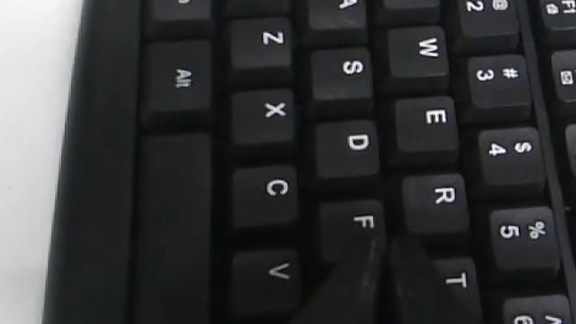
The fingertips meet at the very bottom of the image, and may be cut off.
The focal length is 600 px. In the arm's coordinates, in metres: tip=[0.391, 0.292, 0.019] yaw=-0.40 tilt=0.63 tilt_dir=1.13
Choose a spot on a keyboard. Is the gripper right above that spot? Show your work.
Keyboard: at (325, 58)
Spot straight below the gripper: (380, 311)
Gap right in the image ≈ -0.013 m
Gap up in the image ≈ 0.060 m
Image right, in the arm's axes = (cos(yaw), sin(yaw)) = (cos(-0.40), sin(-0.40)) = (0.921, -0.389)
Image up, in the arm's axes = (-sin(yaw), cos(yaw)) = (0.389, 0.921)
Move = gap right × image right + gap up × image up = -0.013 × (0.921, -0.389) + 0.060 × (0.389, 0.921) = (0.011, 0.060) m
Goal = tip + move = (0.391, 0.292) + (0.011, 0.060) = (0.402, 0.352) m
Length of the move = √(0.011² + 0.060²) = 0.061 m
Lined up (within 0.02 m)? 0.061 ≥ 0.02, so no
